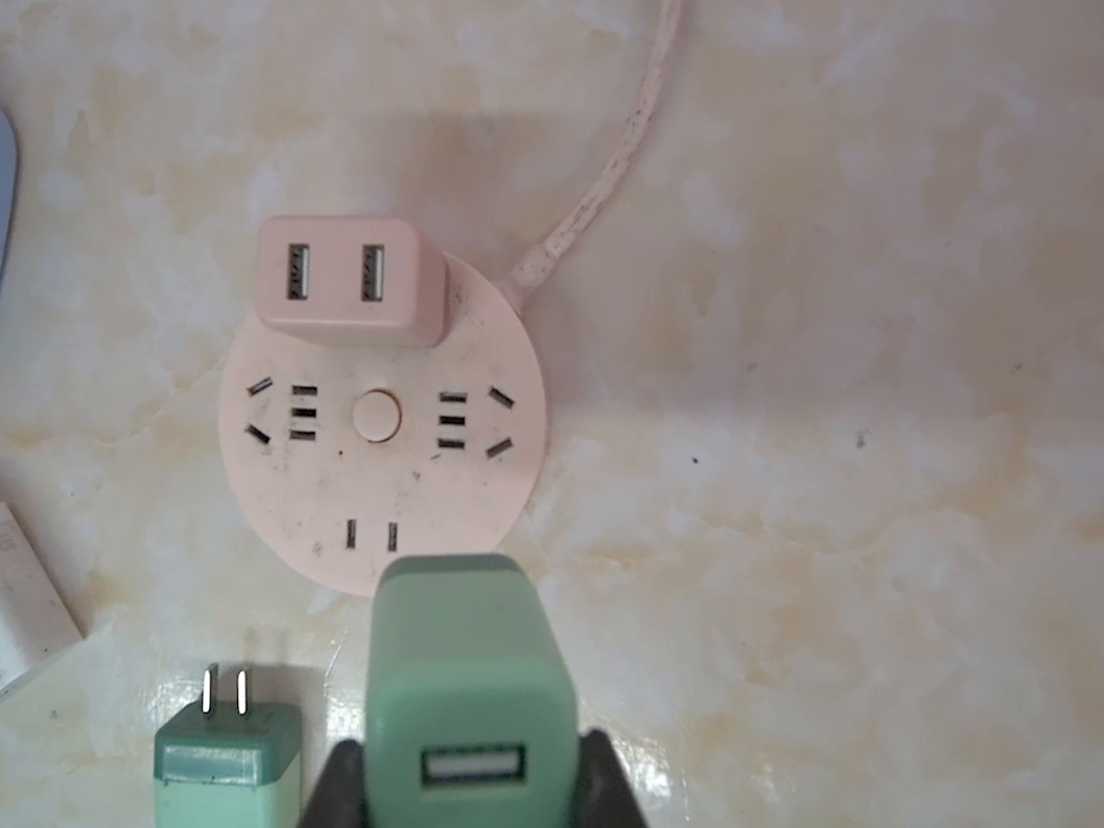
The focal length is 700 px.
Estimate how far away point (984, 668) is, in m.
0.212
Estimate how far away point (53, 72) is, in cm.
25.6
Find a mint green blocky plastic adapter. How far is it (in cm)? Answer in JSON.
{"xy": [473, 720], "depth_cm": 7.4}
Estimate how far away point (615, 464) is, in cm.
22.8
